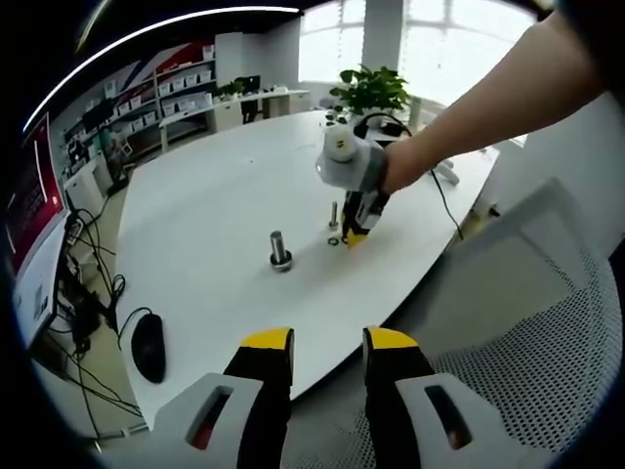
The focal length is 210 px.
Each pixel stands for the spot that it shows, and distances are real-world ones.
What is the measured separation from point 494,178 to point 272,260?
2.31 m

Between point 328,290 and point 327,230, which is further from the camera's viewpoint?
point 327,230

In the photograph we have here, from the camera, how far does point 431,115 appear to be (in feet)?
4.17

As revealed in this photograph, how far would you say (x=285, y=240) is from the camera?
1.221 feet

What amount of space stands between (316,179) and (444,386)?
530 millimetres

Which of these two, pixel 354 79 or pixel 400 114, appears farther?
pixel 400 114

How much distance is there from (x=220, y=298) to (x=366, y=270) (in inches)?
9.42

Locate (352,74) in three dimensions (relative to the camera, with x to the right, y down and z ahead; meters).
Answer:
(0.135, -0.807, 0.787)

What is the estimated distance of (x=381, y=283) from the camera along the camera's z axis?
0.31 meters

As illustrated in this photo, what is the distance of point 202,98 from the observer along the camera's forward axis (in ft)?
7.11

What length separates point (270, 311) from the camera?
0.27 m

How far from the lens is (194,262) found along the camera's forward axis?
0.33 meters

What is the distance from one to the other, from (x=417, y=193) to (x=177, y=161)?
0.92m

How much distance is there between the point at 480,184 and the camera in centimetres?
61.8

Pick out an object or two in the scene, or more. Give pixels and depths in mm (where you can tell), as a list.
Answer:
- plant [371, 88]: 781 mm
- stud [280, 250]: 302 mm
- black mouse [146, 347]
- washers [334, 240]: 376 mm
- mesh chair [528, 372]

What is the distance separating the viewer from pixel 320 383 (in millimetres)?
211

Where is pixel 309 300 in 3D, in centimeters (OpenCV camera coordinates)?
(-2.3, 9.1, 29.0)
